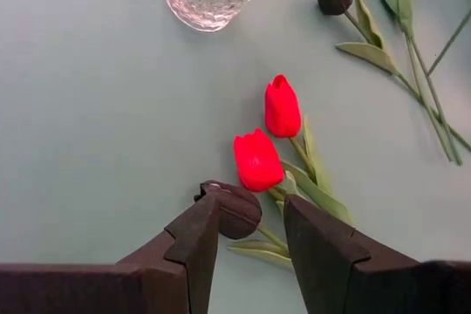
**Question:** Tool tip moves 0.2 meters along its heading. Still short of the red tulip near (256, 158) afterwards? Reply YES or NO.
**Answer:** NO

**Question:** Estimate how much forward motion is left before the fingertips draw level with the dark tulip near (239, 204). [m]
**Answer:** 0.068 meters

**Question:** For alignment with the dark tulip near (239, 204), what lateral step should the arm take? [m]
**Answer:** left by 0.003 meters

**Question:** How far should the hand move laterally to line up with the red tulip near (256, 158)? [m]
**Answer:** right by 0.010 meters

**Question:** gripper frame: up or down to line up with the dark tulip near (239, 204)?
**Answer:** down

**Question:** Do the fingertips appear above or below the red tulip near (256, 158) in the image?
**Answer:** below

